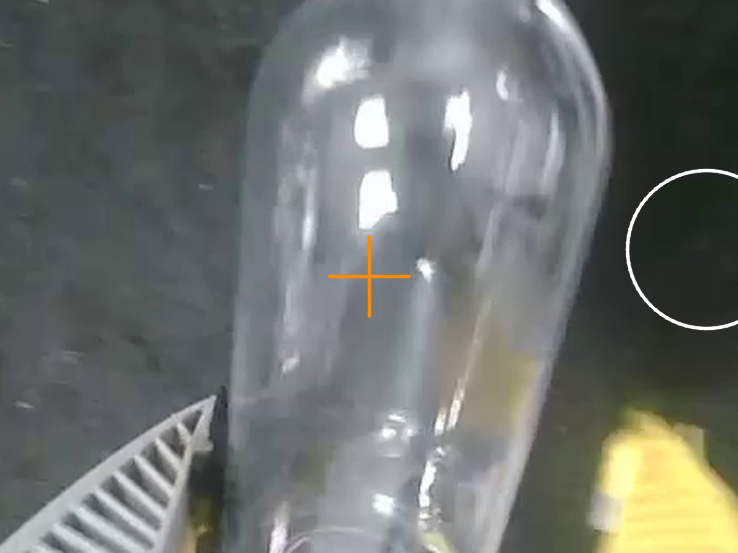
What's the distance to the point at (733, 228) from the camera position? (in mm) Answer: About 125 mm
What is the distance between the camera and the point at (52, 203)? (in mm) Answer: About 148 mm
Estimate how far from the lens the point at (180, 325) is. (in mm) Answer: About 150 mm
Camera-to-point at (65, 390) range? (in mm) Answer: About 161 mm
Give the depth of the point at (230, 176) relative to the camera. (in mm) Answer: About 138 mm
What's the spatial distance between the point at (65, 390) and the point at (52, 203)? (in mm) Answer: About 39 mm
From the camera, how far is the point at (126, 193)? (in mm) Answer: About 144 mm
